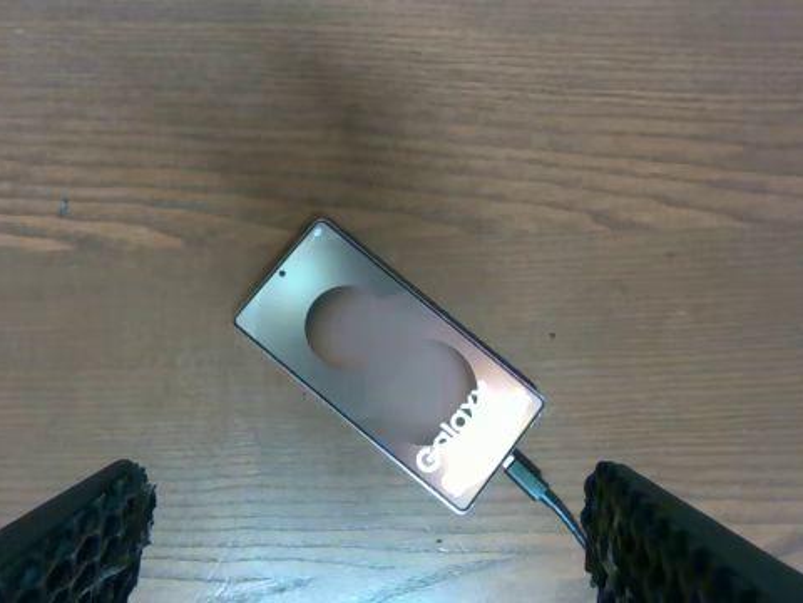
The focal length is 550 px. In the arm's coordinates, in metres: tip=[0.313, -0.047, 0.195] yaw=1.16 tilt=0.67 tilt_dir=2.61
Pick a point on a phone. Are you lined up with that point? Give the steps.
Phone: at (355, 332)
Where the gripper would land, going straight down: (333, 441)
Offset right in the picture ≈ 0.010 m
Offset up in the picture ≈ 0.058 m
Picture right, in the arm's axes = (cos(yaw), sin(yaw)) = (cos(1.16), sin(1.16)) = (0.399, 0.917)
Picture up, in the arm's axes = (-sin(yaw), cos(yaw)) = (-0.917, 0.399)
Move = offset right × picture right + offset up × picture up = 0.010 × (0.399, 0.917) + 0.058 × (-0.917, 0.399) = (-0.049, 0.032) m
Target = tip + move = (0.313, -0.047) + (-0.049, 0.032) = (0.264, -0.015) m
Distance to move = √((-0.049)² + 0.032²) = 0.059 m
Lined up (within 0.02 m)? 0.059 ≥ 0.02, so no
